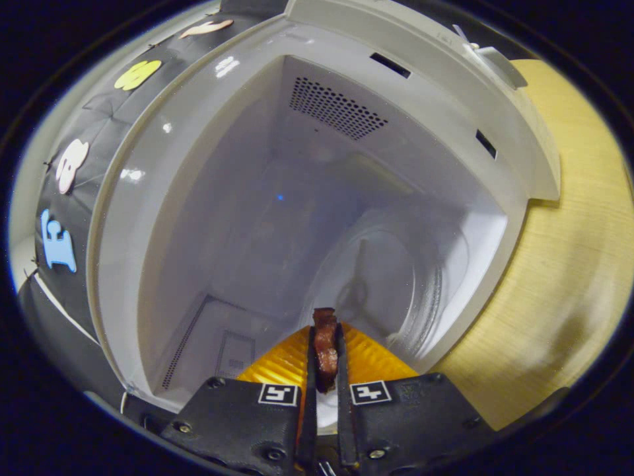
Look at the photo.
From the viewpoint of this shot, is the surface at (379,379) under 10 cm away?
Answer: yes
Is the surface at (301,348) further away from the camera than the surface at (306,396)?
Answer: yes
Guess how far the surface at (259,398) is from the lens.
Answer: approximately 5.1 cm
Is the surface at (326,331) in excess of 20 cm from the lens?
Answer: no
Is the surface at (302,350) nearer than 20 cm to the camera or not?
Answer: yes
